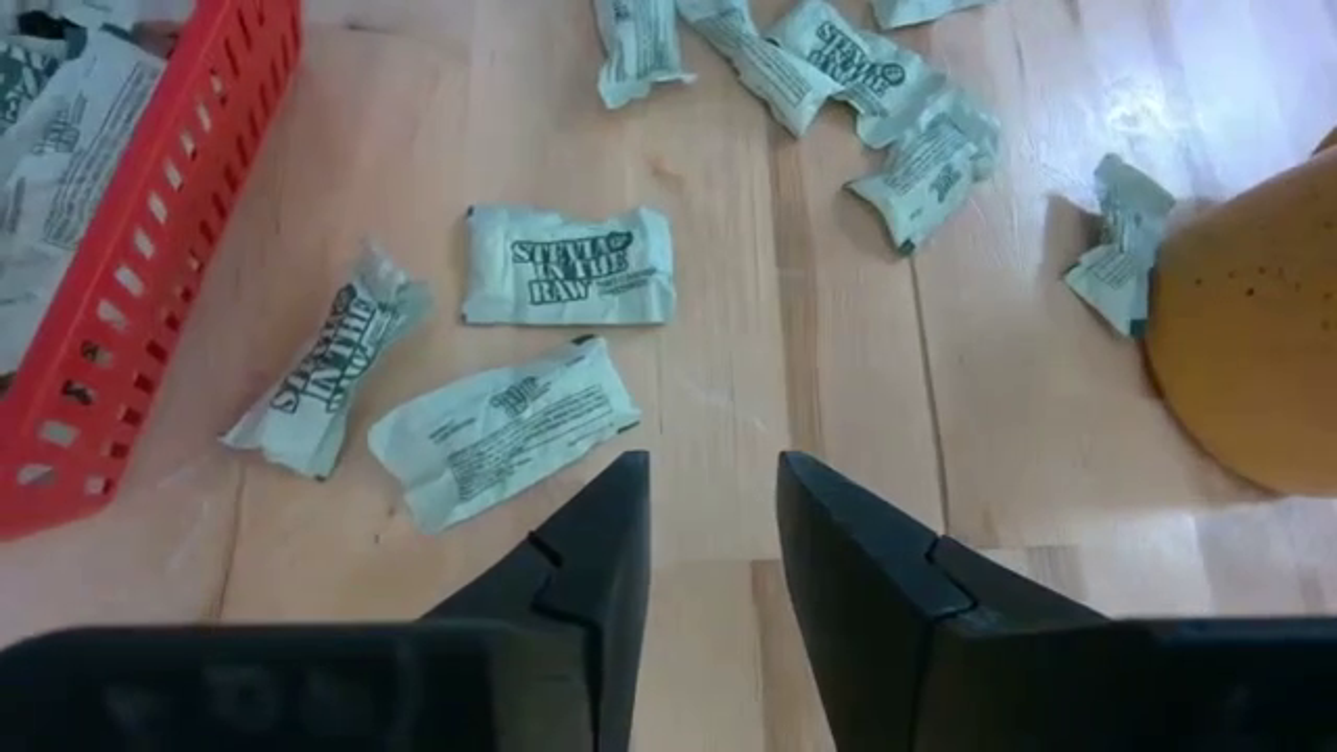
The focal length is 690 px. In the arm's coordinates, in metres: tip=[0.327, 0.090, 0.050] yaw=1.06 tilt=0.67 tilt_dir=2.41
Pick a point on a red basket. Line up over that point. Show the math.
Red basket: at (76, 404)
Spot straight below the gripper: (663, 520)
Error right in the picture ≈ -0.107 m
Error up in the picture ≈ 0.013 m
Picture right, in the arm's axes = (cos(yaw), sin(yaw)) = (cos(1.06), sin(1.06)) = (0.489, 0.872)
Picture up, in the arm's axes = (-sin(yaw), cos(yaw)) = (-0.872, 0.489)
Move = error right * picture right + error up * picture up = -0.107 * (0.489, 0.872) + 0.013 * (-0.872, 0.489) = (-0.064, -0.087) m
Goal = tip + move = (0.327, 0.090) + (-0.064, -0.087) = (0.263, 0.003) m
Distance to move = sqrt((-0.064)^2 + (-0.087)^2) = 0.108 m
Already lined up (within 0.02 m)? 0.108 >= 0.02, so no
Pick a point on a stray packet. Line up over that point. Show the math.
Stray packet: at (475, 439)
Spot straight below the gripper: (663, 520)
Error right in the picture ≈ -0.046 m
Error up in the picture ≈ 0.016 m
Picture right, in the arm's axes = (cos(yaw), sin(yaw)) = (cos(1.06), sin(1.06)) = (0.489, 0.872)
Picture up, in the arm's axes = (-sin(yaw), cos(yaw)) = (-0.872, 0.489)
Move = error right * picture right + error up * picture up = -0.046 * (0.489, 0.872) + 0.016 * (-0.872, 0.489) = (-0.036, -0.032) m
Goal = tip + move = (0.327, 0.090) + (-0.036, -0.032) = (0.291, 0.058) m
Distance to move = sqrt((-0.036)^2 + (-0.032)^2) = 0.048 m
Already lined up (within 0.02 m)? 0.048 >= 0.02, so no
